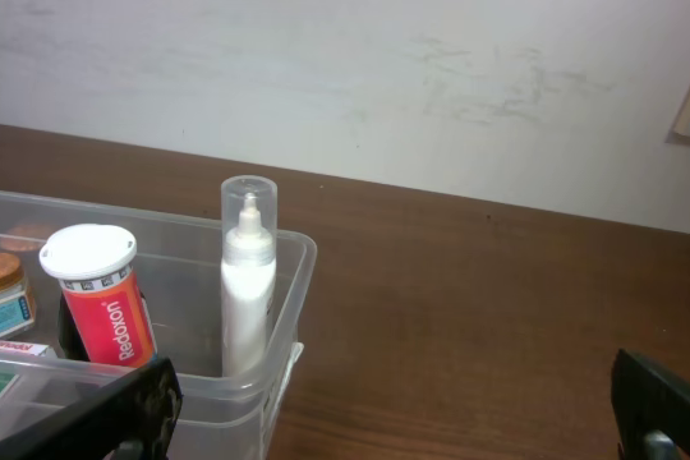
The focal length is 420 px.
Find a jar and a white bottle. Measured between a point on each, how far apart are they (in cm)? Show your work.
Jar: at (3, 295), depth ≈ 27.9 cm
White bottle: at (249, 262), depth ≈ 23.5 cm
Gap across the image ≈ 18.4 cm
Depth gap = 27.9 - 23.5 = 4.4 cm
Distance = √(gap across the image² + depth gap²) = √(18.4² + 4.4²) = 18.9 cm
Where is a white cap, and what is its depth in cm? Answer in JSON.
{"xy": [88, 251], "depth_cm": 18.0}
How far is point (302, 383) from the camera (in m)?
0.300
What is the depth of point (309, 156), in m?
0.625
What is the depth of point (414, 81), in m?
0.558
